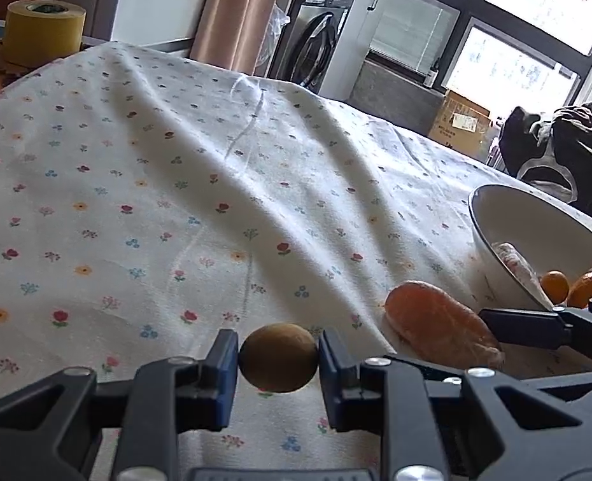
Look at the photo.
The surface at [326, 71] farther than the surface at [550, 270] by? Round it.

Approximately 6 feet.

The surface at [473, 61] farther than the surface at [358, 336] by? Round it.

Approximately 8 feet.

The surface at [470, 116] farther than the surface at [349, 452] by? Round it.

Approximately 7 feet.

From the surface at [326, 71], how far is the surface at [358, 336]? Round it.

Approximately 7 feet.

